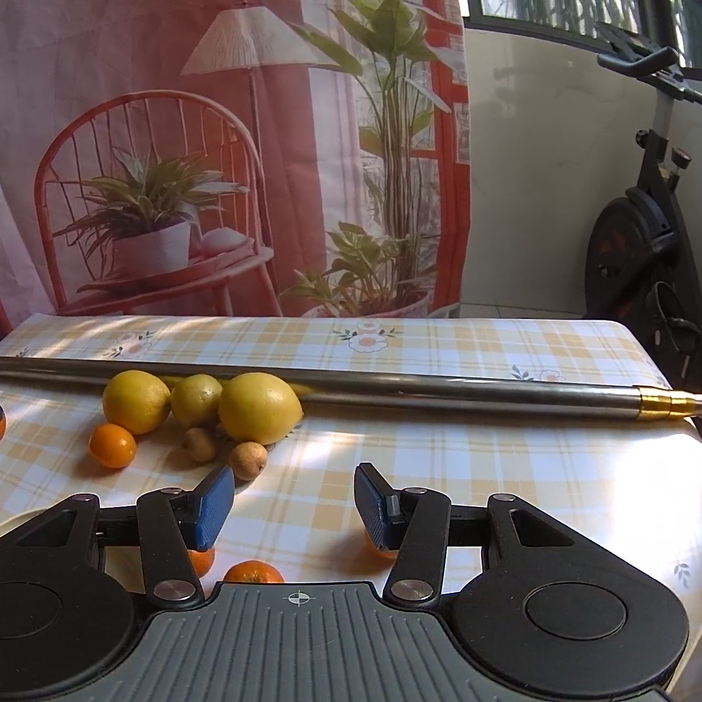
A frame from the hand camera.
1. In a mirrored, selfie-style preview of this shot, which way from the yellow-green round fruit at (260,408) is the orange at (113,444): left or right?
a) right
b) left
a
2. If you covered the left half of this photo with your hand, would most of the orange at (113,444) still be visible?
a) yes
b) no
b
